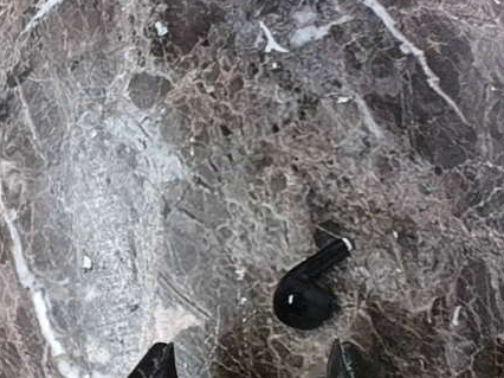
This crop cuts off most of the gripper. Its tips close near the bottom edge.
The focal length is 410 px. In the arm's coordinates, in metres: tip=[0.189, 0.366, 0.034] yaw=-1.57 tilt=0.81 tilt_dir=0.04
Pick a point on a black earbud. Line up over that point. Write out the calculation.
Black earbud: pixel (304, 303)
Going straight down, the gripper lands at: (255, 352)
Offset right in the picture ≈ 0.015 m
Offset up in the picture ≈ 0.015 m
Picture right, in the arm's axes = (cos(yaw), sin(yaw)) = (cos(-1.57), sin(-1.57)) = (0.001, -1.000)
Picture up, in the arm's axes = (-sin(yaw), cos(yaw)) = (1.000, 0.001)
Move = offset right * picture right + offset up * picture up = 0.015 * (0.001, -1.000) + 0.015 * (1.000, 0.001) = (0.015, -0.015) m
New position = tip + move = (0.189, 0.366) + (0.015, -0.015) = (0.204, 0.351) m
Length of the move = sqrt(0.015^2 + (-0.015)^2) = 0.021 m
Lined up before the move (within 0.02 m)? 0.021 >= 0.02, so no
